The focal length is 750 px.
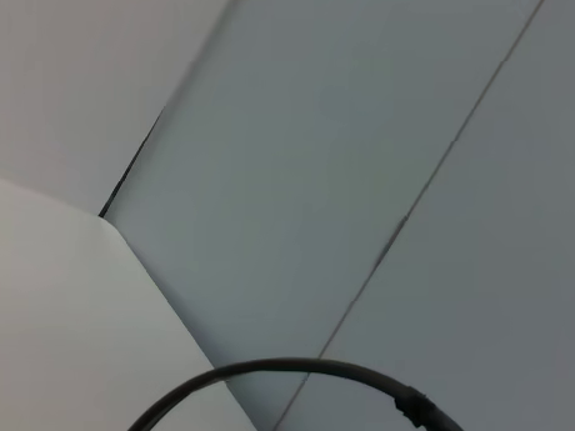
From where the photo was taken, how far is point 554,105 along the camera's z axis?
0.51 metres

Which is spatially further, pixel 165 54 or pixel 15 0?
pixel 165 54

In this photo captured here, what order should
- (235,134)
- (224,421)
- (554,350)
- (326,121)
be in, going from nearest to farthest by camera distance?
(554,350) → (224,421) → (326,121) → (235,134)

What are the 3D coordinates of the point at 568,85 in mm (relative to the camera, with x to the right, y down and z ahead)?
(188, -87, 503)

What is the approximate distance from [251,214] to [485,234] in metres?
0.26

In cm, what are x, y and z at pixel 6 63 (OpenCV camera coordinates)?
(-27.3, -14.9, 75.3)

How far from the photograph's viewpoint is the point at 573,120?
0.49 meters

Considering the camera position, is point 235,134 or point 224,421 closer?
point 224,421

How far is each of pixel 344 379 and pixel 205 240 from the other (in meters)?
0.24

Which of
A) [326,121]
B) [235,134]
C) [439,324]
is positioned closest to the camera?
[439,324]

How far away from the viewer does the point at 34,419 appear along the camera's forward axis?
0.44 meters

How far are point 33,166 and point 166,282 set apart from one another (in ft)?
0.65

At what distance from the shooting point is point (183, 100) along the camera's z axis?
0.86m

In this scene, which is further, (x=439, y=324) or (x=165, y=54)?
(x=165, y=54)

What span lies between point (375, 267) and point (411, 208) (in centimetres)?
5.4

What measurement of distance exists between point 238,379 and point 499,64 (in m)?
0.33

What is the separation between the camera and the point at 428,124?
58.4 cm

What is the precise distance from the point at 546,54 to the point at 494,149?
0.245ft

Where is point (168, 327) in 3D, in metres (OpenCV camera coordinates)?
(-0.107, 0.101, 0.687)

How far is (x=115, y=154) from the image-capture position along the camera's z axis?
858 mm

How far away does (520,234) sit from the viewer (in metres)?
0.49

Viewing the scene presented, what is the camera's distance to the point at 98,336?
23.15 inches

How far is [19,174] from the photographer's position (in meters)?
0.81
